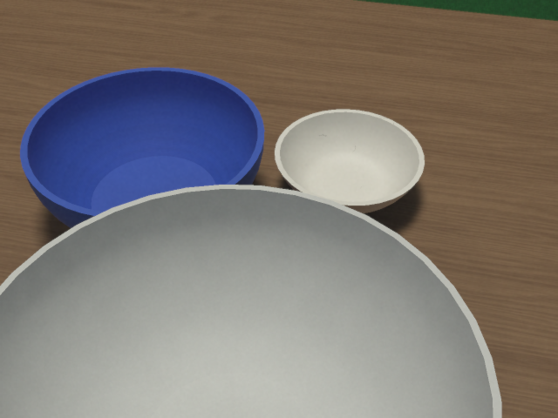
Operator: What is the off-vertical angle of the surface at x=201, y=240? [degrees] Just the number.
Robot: 21
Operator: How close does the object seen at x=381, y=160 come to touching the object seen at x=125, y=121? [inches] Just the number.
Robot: 0.4
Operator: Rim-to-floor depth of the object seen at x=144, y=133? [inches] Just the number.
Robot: 1.9
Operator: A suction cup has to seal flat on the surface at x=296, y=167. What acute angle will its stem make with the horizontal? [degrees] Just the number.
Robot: 42
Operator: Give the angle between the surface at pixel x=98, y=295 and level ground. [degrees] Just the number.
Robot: 57
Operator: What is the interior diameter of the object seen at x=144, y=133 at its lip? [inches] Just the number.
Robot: 4.9
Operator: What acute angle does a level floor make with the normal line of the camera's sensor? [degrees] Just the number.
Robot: 45
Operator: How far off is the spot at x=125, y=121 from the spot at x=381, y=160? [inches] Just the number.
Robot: 6.4
